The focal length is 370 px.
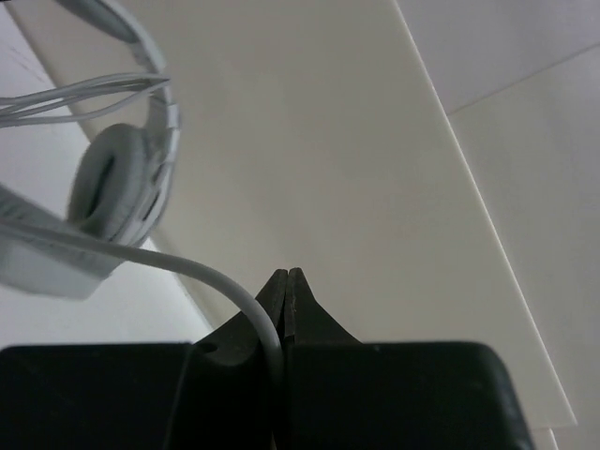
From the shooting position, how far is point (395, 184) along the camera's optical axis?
53.0 centimetres

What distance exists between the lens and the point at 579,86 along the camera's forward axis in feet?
1.420

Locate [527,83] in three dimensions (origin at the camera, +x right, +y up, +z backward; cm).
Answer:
(27.5, 17.5, -44.6)

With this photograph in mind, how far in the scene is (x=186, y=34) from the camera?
0.530 m

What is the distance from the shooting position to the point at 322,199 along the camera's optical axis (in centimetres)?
57.1

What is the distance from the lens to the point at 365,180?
539 millimetres

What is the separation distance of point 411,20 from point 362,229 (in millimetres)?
288

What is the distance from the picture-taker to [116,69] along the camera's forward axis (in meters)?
0.586

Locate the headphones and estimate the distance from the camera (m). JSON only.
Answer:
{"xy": [117, 183], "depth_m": 0.283}

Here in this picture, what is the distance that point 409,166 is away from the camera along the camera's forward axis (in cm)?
51.4

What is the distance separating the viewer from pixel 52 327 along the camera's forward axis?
19.79 inches

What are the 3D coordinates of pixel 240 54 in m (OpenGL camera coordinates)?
(-0.086, 0.244, -0.519)

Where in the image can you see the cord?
[267, 333]

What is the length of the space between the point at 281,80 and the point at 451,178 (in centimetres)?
27.1

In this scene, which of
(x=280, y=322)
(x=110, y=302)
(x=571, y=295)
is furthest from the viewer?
(x=110, y=302)

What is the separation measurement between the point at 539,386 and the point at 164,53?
79.1cm

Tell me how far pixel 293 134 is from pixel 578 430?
677mm

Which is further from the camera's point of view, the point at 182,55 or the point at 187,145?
the point at 187,145

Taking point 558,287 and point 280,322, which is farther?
point 558,287
